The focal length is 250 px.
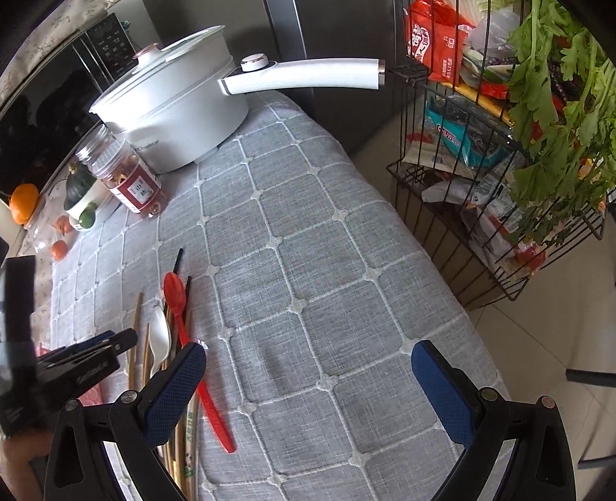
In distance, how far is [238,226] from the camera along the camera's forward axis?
0.855 feet

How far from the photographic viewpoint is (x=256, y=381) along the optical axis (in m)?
0.182

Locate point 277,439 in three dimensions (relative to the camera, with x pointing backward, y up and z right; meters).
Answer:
(-0.154, -0.151, -0.026)

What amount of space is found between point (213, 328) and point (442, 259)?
1.265 ft

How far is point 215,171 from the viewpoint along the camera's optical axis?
0.313 meters

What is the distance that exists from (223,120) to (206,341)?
0.963 feet

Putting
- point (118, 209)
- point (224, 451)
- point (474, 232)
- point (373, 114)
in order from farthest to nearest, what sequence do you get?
point (373, 114) > point (118, 209) > point (474, 232) > point (224, 451)

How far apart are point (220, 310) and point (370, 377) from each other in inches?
5.82

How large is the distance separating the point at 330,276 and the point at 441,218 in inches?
9.42

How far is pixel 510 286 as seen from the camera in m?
0.262

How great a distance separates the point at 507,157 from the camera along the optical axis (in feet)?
0.648

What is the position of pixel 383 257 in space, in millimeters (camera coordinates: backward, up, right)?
(-214, -5, 68)

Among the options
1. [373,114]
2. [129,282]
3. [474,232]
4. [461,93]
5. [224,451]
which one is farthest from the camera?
[373,114]

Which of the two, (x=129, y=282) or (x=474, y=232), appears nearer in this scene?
(x=129, y=282)

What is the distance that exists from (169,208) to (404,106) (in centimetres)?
90.3

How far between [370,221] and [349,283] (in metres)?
0.067

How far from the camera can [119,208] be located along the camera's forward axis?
33.2cm

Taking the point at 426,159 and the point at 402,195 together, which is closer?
the point at 426,159

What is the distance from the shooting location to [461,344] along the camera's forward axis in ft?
0.532

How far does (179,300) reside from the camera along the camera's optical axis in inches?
8.63

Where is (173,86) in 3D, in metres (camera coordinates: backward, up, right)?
(-0.216, 0.204, -0.162)

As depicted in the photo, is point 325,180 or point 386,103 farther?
point 386,103

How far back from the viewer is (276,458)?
0.145 meters
